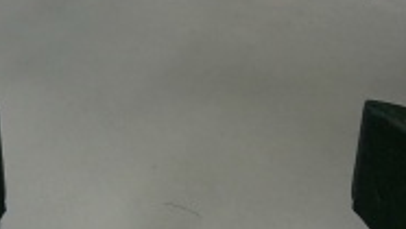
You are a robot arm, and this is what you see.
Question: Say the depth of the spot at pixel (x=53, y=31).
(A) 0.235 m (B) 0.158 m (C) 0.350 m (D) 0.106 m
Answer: (A) 0.235 m

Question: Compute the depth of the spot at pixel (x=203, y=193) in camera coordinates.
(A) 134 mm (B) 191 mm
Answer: (B) 191 mm

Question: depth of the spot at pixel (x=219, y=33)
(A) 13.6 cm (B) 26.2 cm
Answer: (B) 26.2 cm

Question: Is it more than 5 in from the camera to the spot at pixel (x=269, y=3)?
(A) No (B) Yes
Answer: (B) Yes

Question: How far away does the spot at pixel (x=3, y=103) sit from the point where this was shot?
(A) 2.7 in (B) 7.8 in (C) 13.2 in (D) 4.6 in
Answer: (B) 7.8 in

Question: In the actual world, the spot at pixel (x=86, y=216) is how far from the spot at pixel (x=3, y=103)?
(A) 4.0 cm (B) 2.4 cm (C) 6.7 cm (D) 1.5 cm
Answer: (C) 6.7 cm

